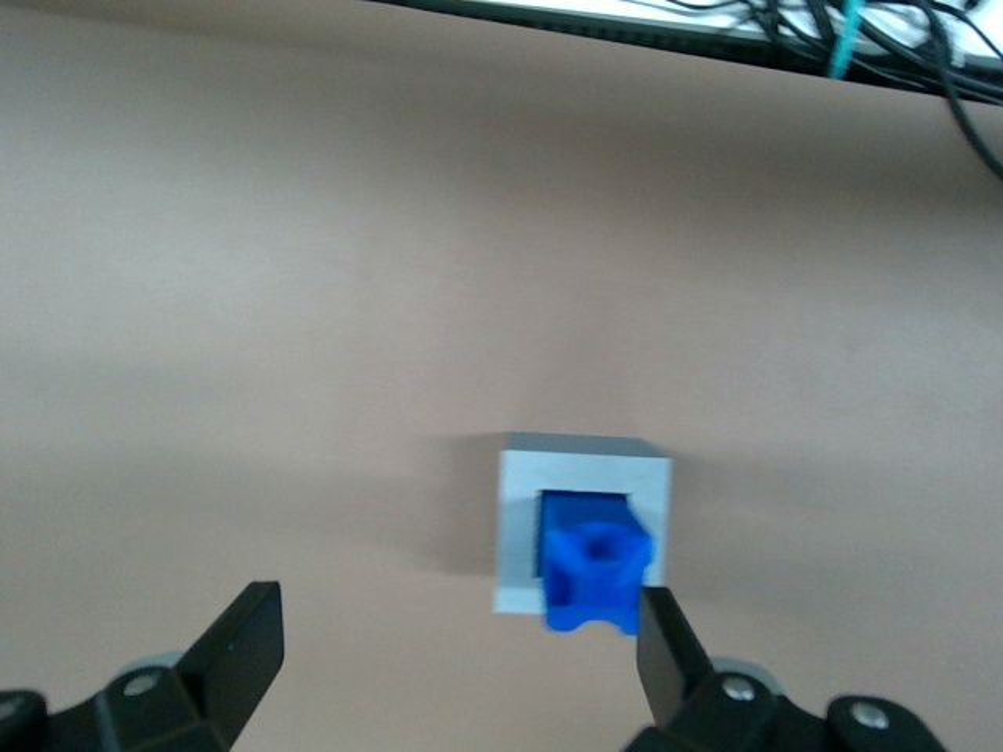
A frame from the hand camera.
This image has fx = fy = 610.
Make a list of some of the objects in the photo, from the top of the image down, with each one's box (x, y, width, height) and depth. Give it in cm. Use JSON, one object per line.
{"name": "light blue square block", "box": [494, 434, 178, 180], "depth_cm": 32.2}
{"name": "blue plastic part", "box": [538, 490, 116, 144], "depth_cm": 27.6}

